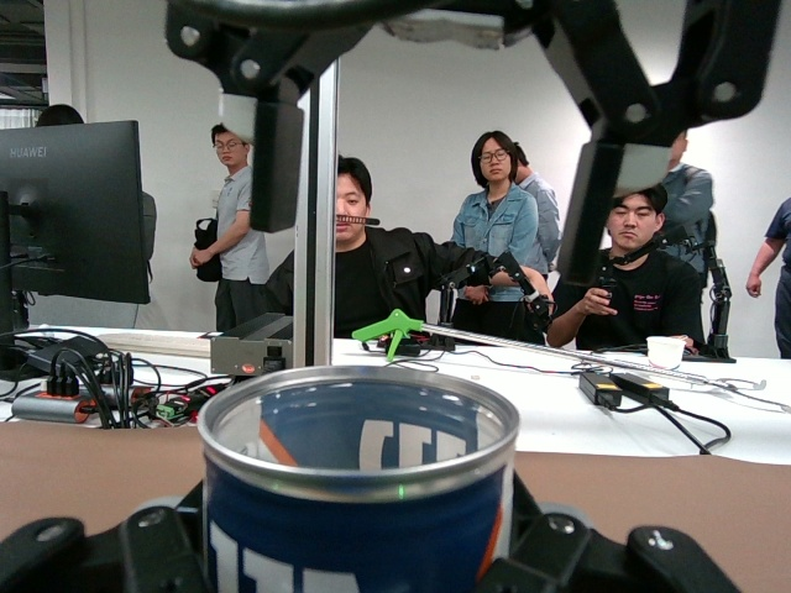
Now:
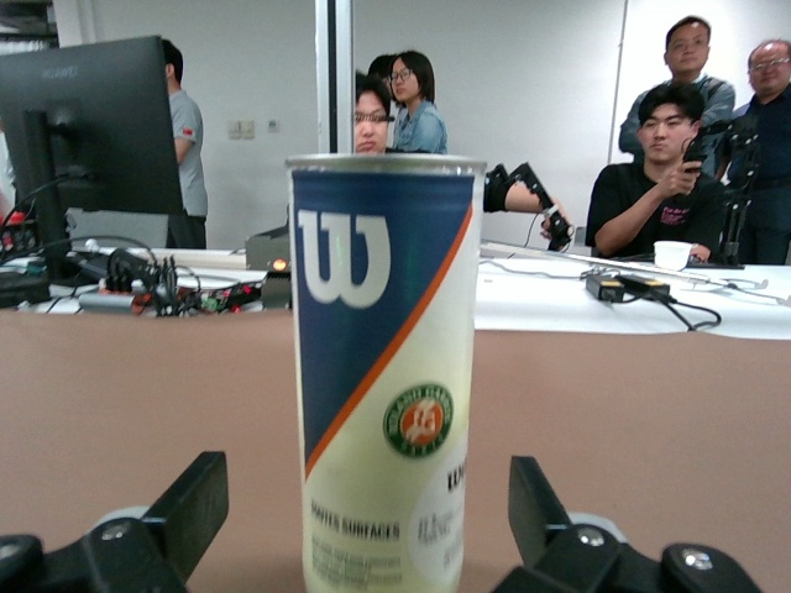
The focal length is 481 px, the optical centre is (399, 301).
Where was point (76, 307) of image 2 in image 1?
[9, 412]
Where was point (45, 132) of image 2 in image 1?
[4, 211]
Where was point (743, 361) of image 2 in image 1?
[773, 502]
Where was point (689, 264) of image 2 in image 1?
[682, 359]
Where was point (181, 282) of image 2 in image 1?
[137, 377]
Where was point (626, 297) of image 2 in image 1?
[624, 402]
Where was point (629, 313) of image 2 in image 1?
[630, 423]
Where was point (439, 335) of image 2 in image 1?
out of view
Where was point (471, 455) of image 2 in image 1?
out of view
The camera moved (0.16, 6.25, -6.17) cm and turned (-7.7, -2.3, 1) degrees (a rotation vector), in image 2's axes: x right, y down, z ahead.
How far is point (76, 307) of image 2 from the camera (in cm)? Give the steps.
Same point in image 1: (9, 412)
Lens distortion: small
With the camera's turn undone = (9, 412) rotated by (7.7, 2.3, -1) degrees = (49, 349)
Shift in y = 349 − 307 = 42 px
Pixels from centre = 349 − 301 = 48 px
Depth = (focal length × move down − pixels from centre × move ahead) ÷ shift = (481 × 6.25 − 48 × (-6.17)) ÷ 42 = (3006.25 − (-296.16)) ÷ 42 = 3302.41 ÷ 42 = 78.6 cm
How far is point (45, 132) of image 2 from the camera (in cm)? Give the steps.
Same point in image 1: (4, 211)
Lens distortion: small
With the camera's turn undone = (4, 211) rotated by (7.7, 2.3, -1) degrees = (21, 153)
Shift in x = 21 − 45 = -24 px
Pixels from centre = 21 − 399 = -378 px
Depth = (focal length × move right − pixels from centre × move ahead) ÷ shift = (481 × 0.16 − (-378) × (-6.17)) ÷ (-24) = (76.96 − 2332.26) ÷ (-24) = -2255.3 ÷ (-24) = 94.0 cm
